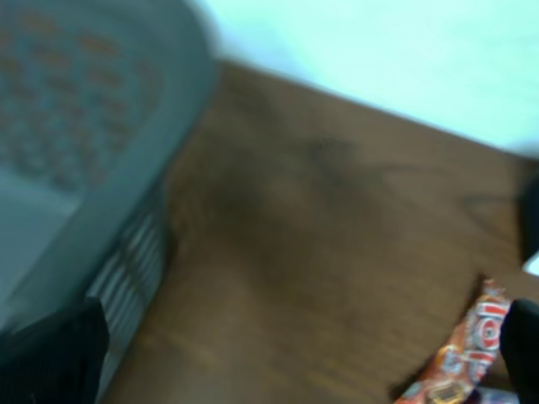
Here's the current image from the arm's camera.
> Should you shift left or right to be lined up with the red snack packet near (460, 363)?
Right.
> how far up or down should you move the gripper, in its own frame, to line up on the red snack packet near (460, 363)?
25.3 centimeters down.
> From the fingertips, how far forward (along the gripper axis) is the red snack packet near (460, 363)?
19.5 centimeters.
